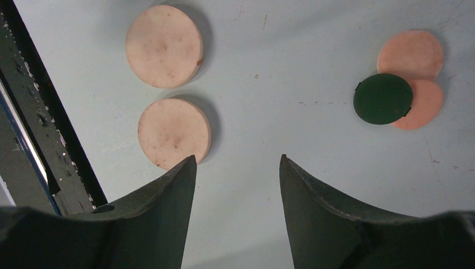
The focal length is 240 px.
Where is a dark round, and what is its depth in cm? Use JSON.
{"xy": [383, 94], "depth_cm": 23.7}
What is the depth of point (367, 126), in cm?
26.1
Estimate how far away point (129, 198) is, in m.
0.085
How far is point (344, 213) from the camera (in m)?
0.067
